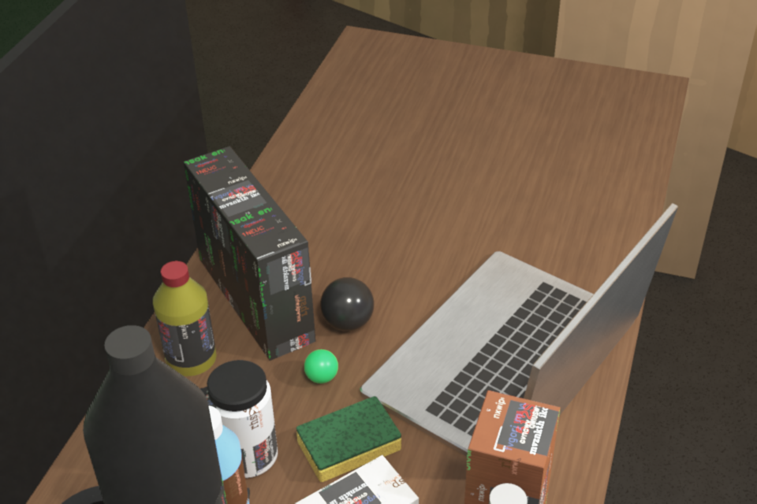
How far is the ball at pixel (321, 366) from where the picture was taken?
[A] 1.26 meters [B] 0.77 meters
[A] 1.26 meters
how far away is the surface at (655, 462) from the camera in this shot
[A] 1.11 meters [B] 2.36 meters [C] 5.01 meters
[B] 2.36 meters
From the camera, how far is the box at pixel (251, 252)?
[A] 0.62 meters [B] 1.22 meters
[B] 1.22 meters
Estimate depth: the bottle at pixel (184, 321).
[A] 0.86 meters [B] 1.24 meters [C] 0.41 meters [D] 0.59 meters
[B] 1.24 meters
the depth at the jar at pixel (245, 411)?
[A] 2.26 meters [B] 1.11 meters [C] 4.59 meters
[B] 1.11 meters
Compare the surface at (713, 235) with the surface at (222, 250): which one is closer to the camera?
[A] the surface at (222, 250) [B] the surface at (713, 235)
[A] the surface at (222, 250)
How far back from the lens is the surface at (472, 353)?
[A] 2.42 meters [B] 1.30 meters [C] 0.38 meters [D] 0.70 meters
[B] 1.30 meters
